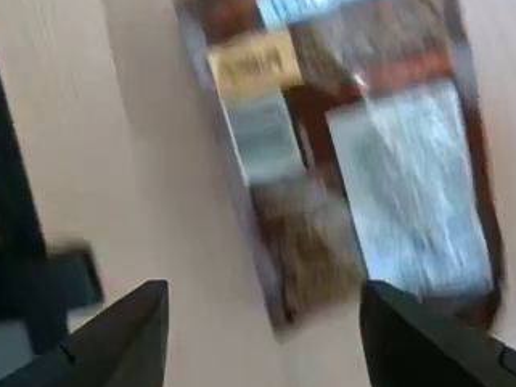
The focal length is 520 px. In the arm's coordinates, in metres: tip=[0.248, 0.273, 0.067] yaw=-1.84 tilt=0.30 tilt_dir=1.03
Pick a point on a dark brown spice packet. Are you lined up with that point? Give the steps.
Dark brown spice packet: at (357, 159)
Going straight down, the gripper lands at: (300, 226)
Gap right in the picture ≈ 0.015 m
Gap up in the picture ≈ 0.021 m
Picture right, in the arm's axes = (cos(yaw), sin(yaw)) = (cos(-1.84), sin(-1.84)) = (-0.266, -0.964)
Picture up, in the arm's axes = (-sin(yaw), cos(yaw)) = (0.964, -0.266)
Move = gap right × picture right + gap up × picture up = 0.015 × (-0.266, -0.964) + 0.021 × (0.964, -0.266) = (0.016, -0.020) m
Goal = tip + move = (0.248, 0.273) + (0.016, -0.020) = (0.264, 0.253) m
Distance to move = √(0.016² + (-0.020)²) = 0.026 m
Lined up (within 0.02 m)? 0.026 ≥ 0.02, so no
